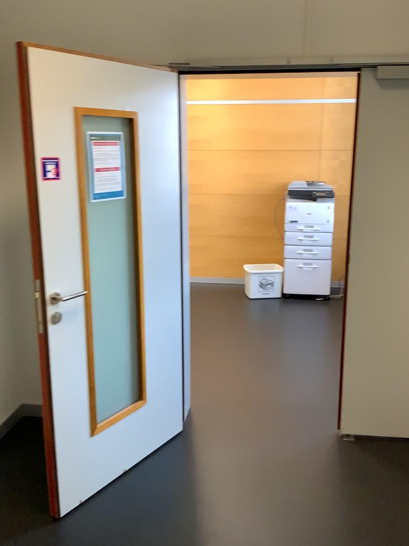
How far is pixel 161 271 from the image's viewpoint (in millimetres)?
2821

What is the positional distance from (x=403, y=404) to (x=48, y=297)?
2031 mm

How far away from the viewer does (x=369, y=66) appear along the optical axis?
261 cm

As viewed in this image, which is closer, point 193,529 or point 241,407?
point 193,529

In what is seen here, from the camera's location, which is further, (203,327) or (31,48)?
(203,327)

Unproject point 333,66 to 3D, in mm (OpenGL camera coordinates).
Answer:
(643, 1024, -2608)

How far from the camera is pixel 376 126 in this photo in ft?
8.77

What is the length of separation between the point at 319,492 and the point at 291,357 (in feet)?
5.54

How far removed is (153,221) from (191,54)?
2.90 ft

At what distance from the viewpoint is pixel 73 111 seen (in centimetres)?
217

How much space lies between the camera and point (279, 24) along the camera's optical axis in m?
2.63

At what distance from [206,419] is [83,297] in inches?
52.2

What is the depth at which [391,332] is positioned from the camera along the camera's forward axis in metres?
2.91

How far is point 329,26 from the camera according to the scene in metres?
2.61

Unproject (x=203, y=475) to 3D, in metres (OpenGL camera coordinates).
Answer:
(0.00, -1.02, -2.73)

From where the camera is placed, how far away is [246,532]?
233 centimetres

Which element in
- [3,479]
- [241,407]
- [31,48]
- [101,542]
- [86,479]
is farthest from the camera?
[241,407]

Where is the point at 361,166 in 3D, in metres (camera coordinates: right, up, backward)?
(0.81, 0.55, -2.73)

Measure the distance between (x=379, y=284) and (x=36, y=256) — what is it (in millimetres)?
1766

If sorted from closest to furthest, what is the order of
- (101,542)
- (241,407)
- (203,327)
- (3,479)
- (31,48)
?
(31,48), (101,542), (3,479), (241,407), (203,327)

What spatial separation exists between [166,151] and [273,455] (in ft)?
5.58

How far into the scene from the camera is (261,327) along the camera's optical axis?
4924 millimetres

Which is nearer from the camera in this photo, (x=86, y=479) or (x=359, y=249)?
(x=86, y=479)
